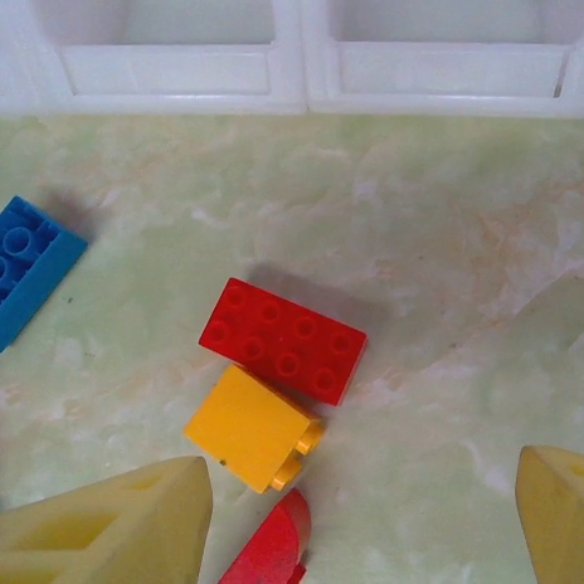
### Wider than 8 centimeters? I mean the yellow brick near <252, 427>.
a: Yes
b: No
b

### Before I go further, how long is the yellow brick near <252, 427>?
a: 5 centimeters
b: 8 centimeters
a

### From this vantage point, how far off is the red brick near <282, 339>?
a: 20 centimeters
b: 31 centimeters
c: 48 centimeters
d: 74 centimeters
a

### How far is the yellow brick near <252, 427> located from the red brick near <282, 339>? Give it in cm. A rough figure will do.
4 centimeters.

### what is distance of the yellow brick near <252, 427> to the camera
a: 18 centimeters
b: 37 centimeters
a

